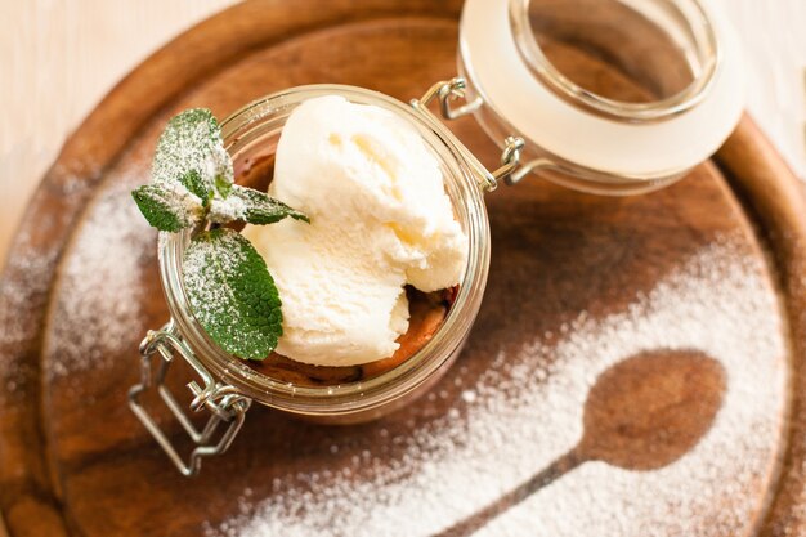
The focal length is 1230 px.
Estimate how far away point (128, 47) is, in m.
0.400
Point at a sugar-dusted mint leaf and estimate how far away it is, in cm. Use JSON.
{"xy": [232, 294], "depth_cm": 28.7}
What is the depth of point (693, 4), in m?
0.365
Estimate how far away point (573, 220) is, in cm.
36.7
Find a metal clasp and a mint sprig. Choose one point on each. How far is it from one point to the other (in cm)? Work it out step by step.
Metal clasp: pixel (202, 398), depth: about 30.1 cm
Mint sprig: pixel (222, 250), depth: about 29.0 cm
Gap across the image: about 3.7 cm
Depth gap = 30.1 - 29.0 = 1.1 cm
Straight-line distance = sqrt(gap across the image^2 + depth gap^2) = sqrt(3.7^2 + 1.1^2) = 3.9 cm
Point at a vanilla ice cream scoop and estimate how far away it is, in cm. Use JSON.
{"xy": [354, 232], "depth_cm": 29.0}
